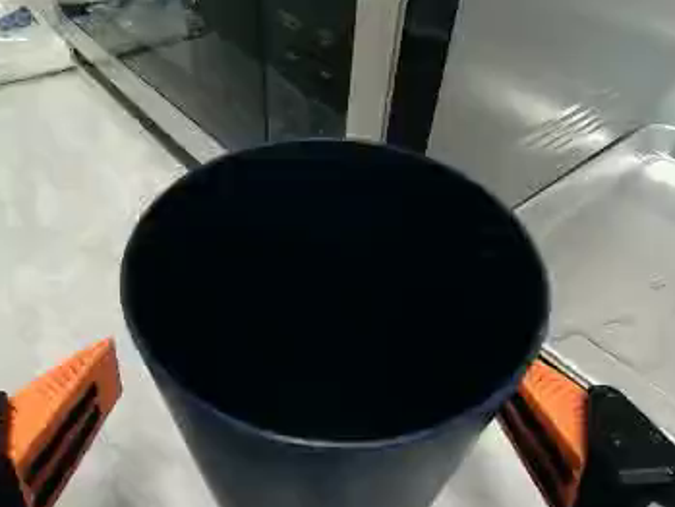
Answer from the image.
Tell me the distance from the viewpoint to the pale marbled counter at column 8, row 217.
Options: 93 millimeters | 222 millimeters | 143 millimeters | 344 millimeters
344 millimeters
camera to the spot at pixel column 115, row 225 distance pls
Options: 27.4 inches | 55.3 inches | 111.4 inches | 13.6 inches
13.6 inches
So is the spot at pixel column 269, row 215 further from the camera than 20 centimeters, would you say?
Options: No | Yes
No
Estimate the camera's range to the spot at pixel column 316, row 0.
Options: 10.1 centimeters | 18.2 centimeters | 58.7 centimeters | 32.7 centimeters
18.2 centimeters
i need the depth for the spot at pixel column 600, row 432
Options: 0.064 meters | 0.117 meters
0.117 meters
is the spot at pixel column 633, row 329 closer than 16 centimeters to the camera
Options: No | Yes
No
